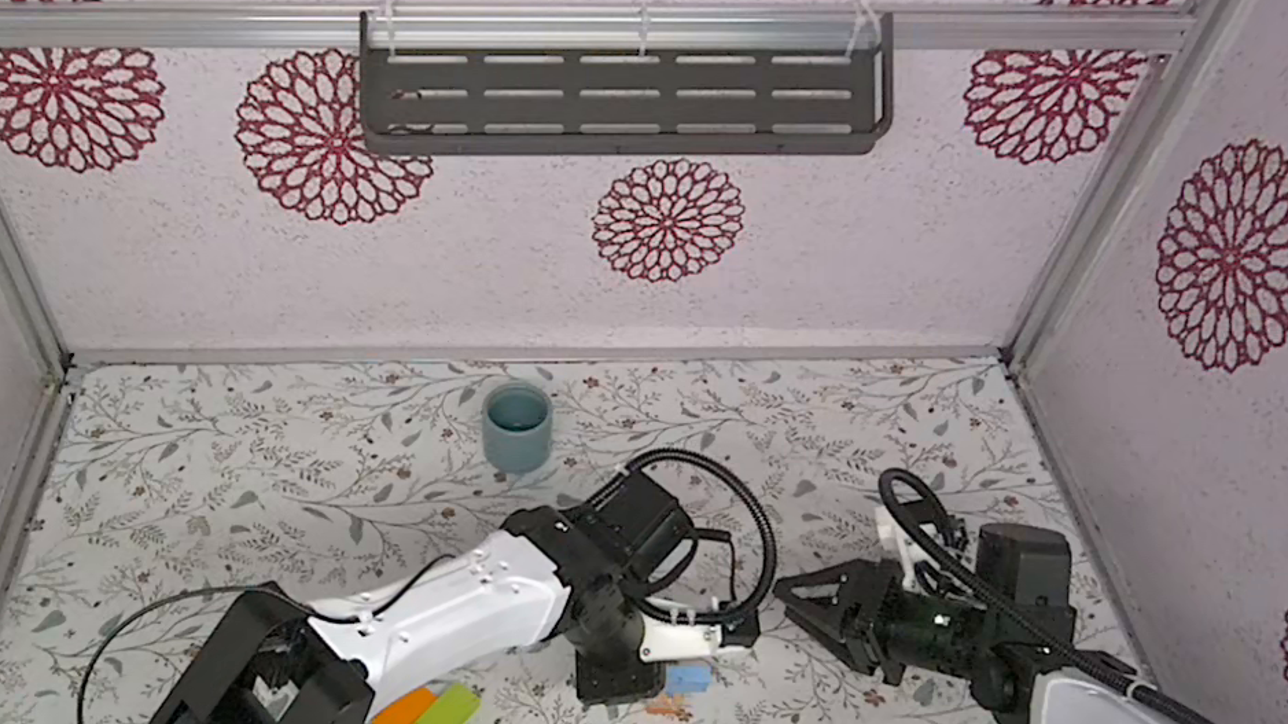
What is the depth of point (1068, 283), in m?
1.175
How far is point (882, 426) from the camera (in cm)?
117.8
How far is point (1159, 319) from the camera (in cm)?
104.3
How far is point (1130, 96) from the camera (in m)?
1.025
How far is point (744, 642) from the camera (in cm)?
79.2
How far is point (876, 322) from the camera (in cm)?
126.0
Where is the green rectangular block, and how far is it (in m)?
(452, 708), 0.953 m
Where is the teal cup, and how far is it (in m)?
(518, 429), 1.092 m
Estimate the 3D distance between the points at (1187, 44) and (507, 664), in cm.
86.2
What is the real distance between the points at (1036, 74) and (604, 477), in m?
0.588
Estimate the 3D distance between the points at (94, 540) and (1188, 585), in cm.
110.2
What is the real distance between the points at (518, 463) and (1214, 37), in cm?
76.9
